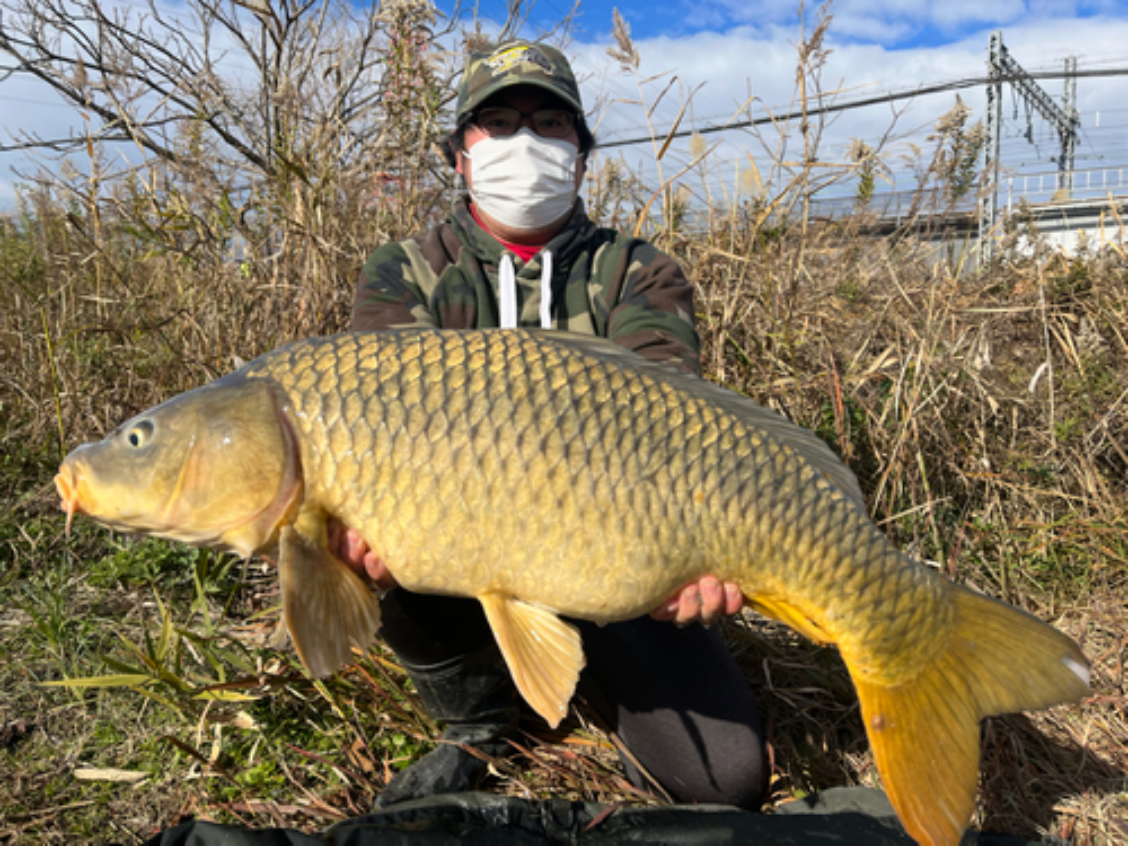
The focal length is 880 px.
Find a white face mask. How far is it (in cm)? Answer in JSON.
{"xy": [524, 179], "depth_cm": 122.0}
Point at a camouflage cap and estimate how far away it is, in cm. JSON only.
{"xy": [515, 73], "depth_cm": 119.0}
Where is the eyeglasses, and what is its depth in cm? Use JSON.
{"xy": [513, 120], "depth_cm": 124.9}
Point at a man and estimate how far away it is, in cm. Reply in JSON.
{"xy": [558, 292], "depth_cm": 124.7}
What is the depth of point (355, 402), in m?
0.842
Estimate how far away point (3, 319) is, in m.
1.693
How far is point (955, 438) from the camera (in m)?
1.466
